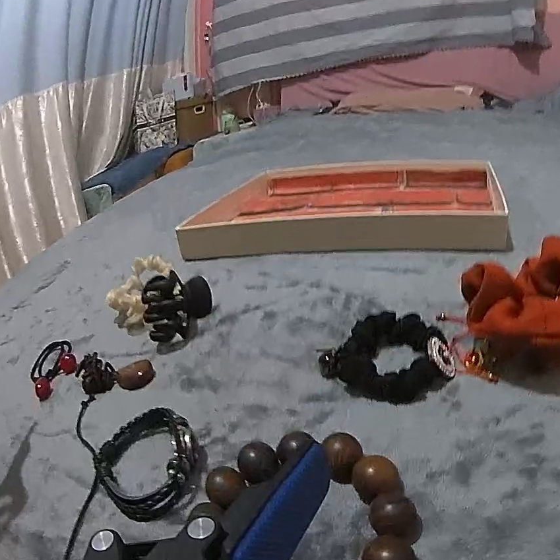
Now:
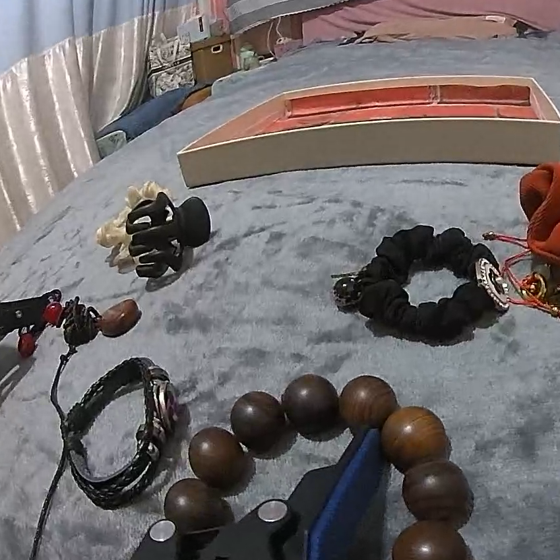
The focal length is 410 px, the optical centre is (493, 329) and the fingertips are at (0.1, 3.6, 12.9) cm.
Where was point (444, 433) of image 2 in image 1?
[398, 474]
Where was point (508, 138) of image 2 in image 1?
[460, 229]
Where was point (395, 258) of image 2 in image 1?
[366, 337]
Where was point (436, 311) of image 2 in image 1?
[397, 378]
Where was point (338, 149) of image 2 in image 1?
[317, 237]
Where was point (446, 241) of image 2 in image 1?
[405, 324]
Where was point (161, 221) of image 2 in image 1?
[171, 295]
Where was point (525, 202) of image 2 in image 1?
[465, 292]
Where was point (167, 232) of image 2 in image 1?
[177, 305]
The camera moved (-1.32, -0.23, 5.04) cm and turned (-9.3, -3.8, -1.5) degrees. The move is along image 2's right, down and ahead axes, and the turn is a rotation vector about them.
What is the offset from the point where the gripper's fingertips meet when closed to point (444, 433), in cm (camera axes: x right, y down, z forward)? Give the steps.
Match in image 1: (398, 474)
Lens distortion: too large to triangulate
Depth ≈ 12.1 cm
Right of the camera = (x - centre x) * depth / focal length = (444 - 493) * 12.1 / 410 = -1.4 cm
Down from the camera = (y - centre y) * depth / focal length = (433 - 329) * 12.1 / 410 = 3.1 cm
Offset = (right, down, depth) - fingertips = (-1.4, 3.1, 12.1) - (0.1, 3.6, 12.9) = (-1.5, -0.5, -0.8) cm
Between the fingers? yes
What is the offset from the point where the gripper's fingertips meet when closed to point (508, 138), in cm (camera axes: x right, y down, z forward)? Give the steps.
Match in image 1: (460, 229)
Lens distortion: too large to triangulate
Depth ≈ 27.0 cm
Right of the camera ≈ 1.1 cm
Down from the camera ≈ -13.6 cm
Offset = (right, down, depth) - fingertips = (1.1, -13.6, 27.0) - (0.1, 3.6, 12.9) = (1.0, -17.2, 14.1) cm
Between the fingers? no
